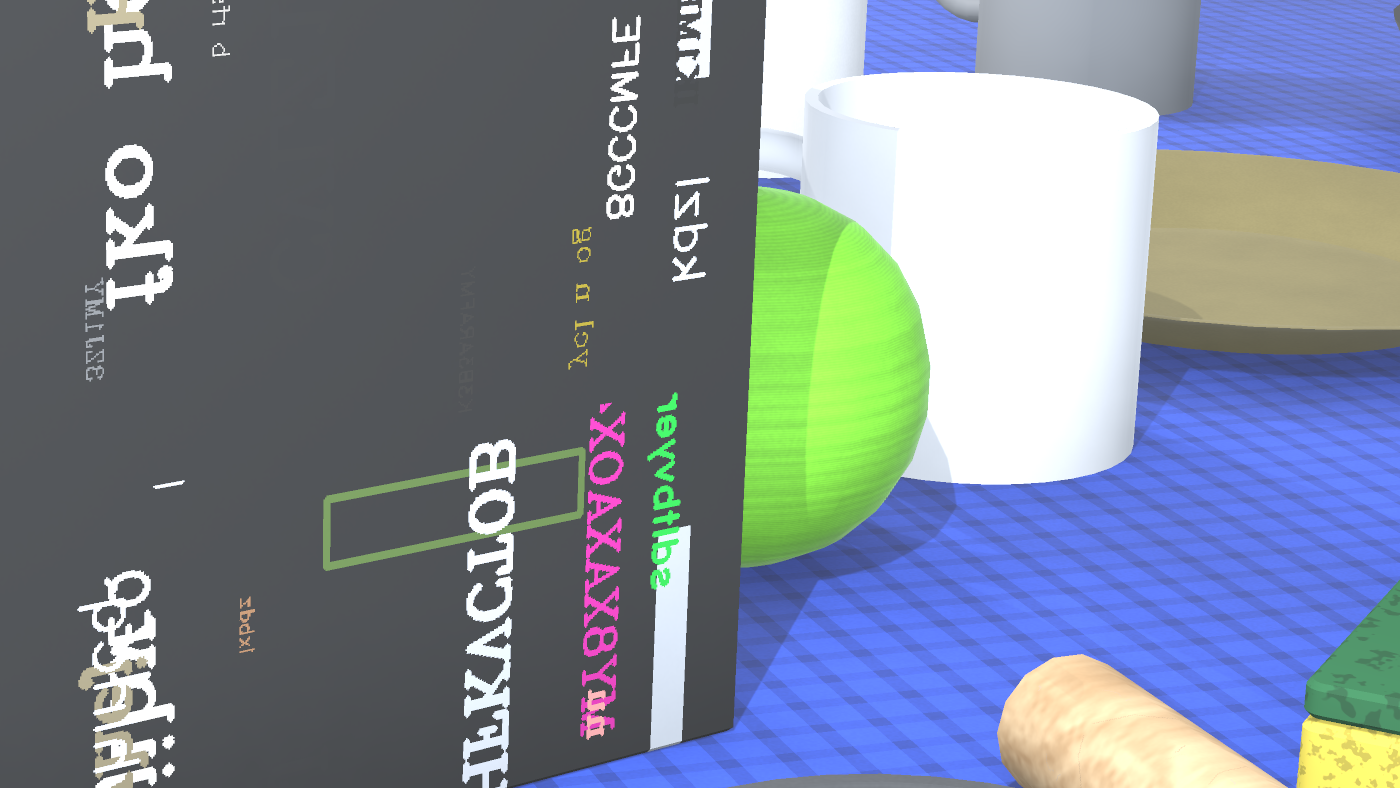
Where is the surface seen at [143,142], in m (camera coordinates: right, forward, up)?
(-0.080, 0.481, 0.036)

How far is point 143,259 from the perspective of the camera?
1.592ft

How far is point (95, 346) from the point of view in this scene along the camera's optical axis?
0.484 meters

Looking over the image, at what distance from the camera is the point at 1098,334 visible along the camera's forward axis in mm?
732

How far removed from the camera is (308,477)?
0.513 m

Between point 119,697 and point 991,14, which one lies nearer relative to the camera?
point 119,697

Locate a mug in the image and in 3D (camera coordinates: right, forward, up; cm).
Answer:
[999,253], at (6.5, 71.7, 3.0)

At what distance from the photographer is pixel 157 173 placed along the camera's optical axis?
48.3cm

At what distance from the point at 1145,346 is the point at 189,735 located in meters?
0.397

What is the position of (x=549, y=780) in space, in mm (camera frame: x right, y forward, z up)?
(-25, 560, -65)

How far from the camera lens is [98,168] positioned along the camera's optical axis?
0.477 metres

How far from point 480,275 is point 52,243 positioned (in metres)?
0.077

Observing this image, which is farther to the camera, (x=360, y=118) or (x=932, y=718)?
(x=932, y=718)

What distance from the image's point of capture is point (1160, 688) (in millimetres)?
614

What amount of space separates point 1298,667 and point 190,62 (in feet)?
0.842

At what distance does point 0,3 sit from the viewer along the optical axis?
0.461 m

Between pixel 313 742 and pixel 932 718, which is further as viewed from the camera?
pixel 932 718

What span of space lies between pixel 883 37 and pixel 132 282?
825 millimetres
